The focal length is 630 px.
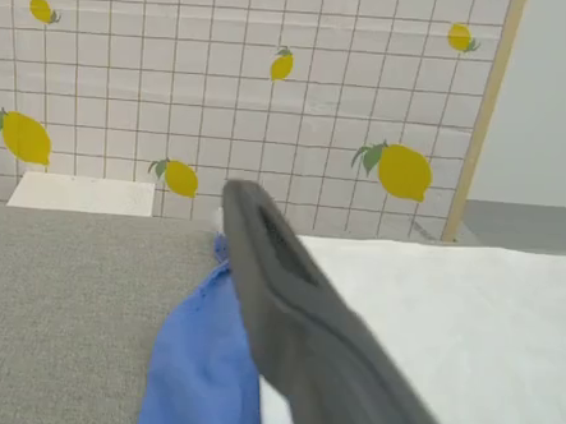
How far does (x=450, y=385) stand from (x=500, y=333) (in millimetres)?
70

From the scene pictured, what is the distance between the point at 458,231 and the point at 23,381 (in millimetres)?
904

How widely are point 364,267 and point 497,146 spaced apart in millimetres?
842

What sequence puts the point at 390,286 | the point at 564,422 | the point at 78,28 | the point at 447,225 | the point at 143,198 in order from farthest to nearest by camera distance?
the point at 447,225, the point at 143,198, the point at 78,28, the point at 390,286, the point at 564,422

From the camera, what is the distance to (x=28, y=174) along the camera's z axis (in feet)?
3.23

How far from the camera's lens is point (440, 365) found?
40.3 cm

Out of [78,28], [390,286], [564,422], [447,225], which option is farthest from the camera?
[447,225]

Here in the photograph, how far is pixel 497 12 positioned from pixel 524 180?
41.8 centimetres

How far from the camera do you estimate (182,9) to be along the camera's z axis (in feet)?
2.94

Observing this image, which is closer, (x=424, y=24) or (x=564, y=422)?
(x=564, y=422)

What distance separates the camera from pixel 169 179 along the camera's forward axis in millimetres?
1027

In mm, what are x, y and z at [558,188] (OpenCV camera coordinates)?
(471, -48, 1316)

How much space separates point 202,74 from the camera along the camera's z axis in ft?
3.11

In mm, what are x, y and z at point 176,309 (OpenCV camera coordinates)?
(-64, 61, 395)

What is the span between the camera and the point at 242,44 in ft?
3.07

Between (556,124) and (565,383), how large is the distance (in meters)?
0.92

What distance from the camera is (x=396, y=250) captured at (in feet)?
1.70

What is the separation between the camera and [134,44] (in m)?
0.91

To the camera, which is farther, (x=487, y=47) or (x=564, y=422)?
(x=487, y=47)

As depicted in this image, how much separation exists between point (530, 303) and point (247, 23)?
58.5cm

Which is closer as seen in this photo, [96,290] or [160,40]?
[96,290]

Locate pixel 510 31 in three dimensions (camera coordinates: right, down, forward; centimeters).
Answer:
(30.2, -25.2, 98.1)

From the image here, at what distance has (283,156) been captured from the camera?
1.03 metres
